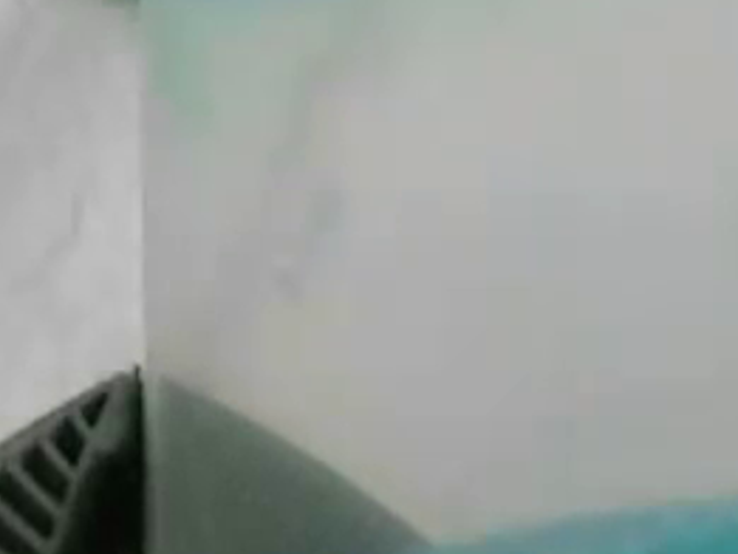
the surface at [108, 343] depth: 26.8 cm
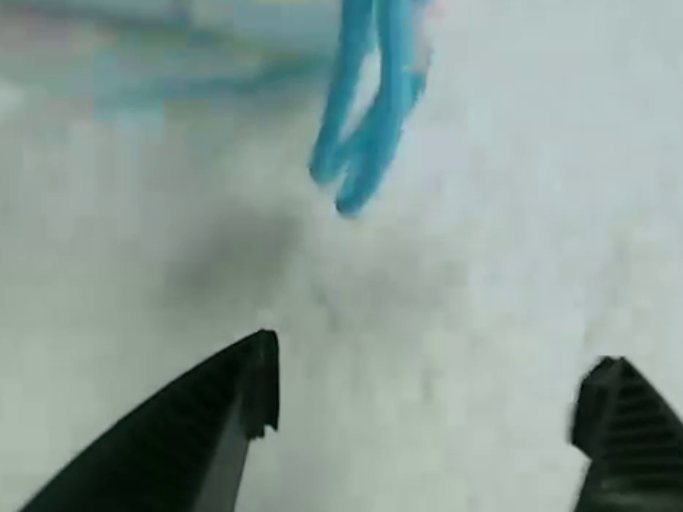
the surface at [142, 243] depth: 24.4 cm
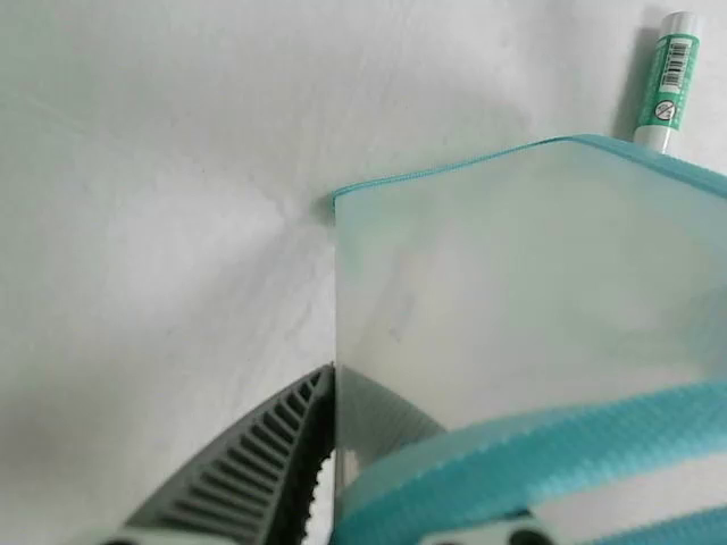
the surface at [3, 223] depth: 26.5 cm
